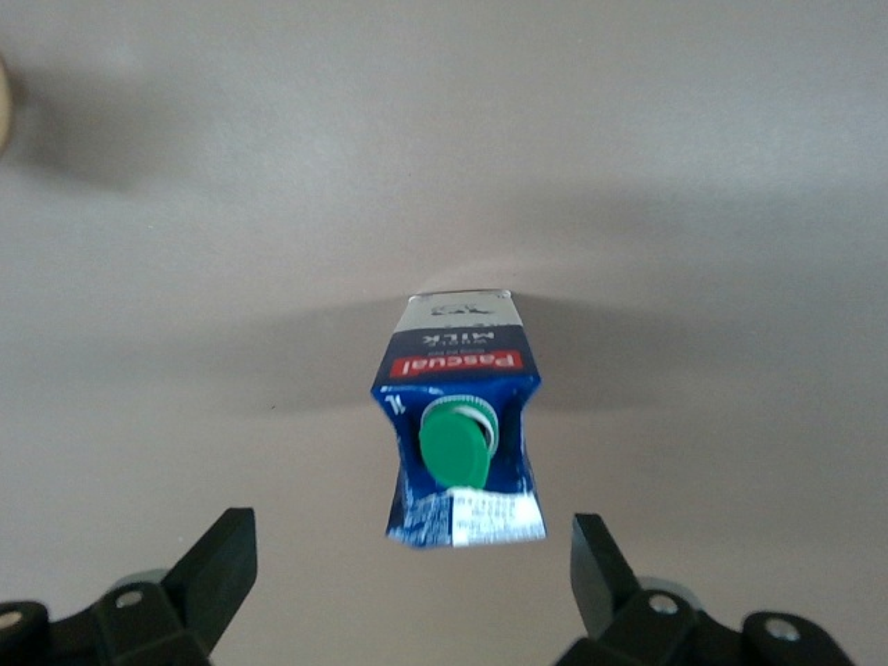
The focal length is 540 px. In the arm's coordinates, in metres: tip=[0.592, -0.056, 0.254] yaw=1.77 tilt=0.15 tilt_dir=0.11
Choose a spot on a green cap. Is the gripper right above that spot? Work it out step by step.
Green cap: pixel (461, 429)
Where the gripper would land: (424, 464)
Gap right in the image ≈ 0.016 m
Gap up in the image ≈ 0.016 m
Image right, in the arm's axes = (cos(yaw), sin(yaw)) = (cos(1.77), sin(1.77)) = (-0.198, 0.980)
Image up, in the arm's axes = (-sin(yaw), cos(yaw)) = (-0.980, -0.198)
Move = gap right × image right + gap up × image up = 0.016 × (-0.198, 0.980) + 0.016 × (-0.980, -0.198) = (-0.019, 0.013) m
New position = tip + move = (0.592, -0.056) + (-0.019, 0.013) = (0.573, -0.043) m
Distance to move = √((-0.019)² + 0.013²) = 0.023 m
Lined up (within 0.02 m)? 0.023 ≥ 0.02, so no
